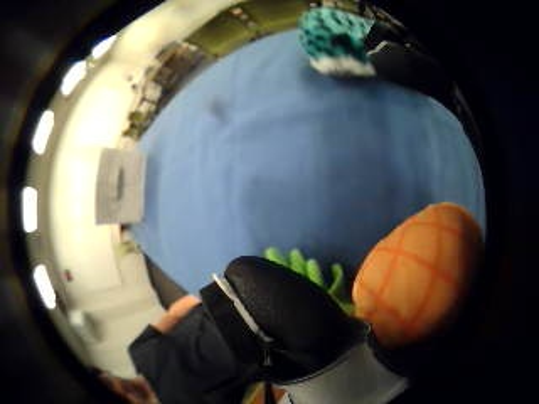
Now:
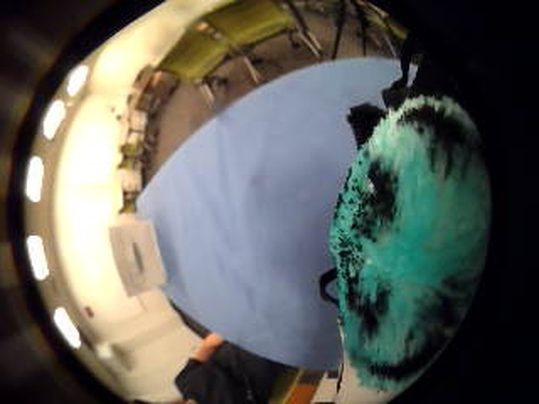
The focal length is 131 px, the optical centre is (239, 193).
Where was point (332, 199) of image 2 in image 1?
[327, 73]
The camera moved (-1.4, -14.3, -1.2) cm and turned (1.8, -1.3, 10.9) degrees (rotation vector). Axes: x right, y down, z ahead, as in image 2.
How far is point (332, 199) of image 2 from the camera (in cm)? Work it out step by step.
In image 1: (327, 73)
Lens distortion: too large to triangulate
Depth ≈ 10.0 cm
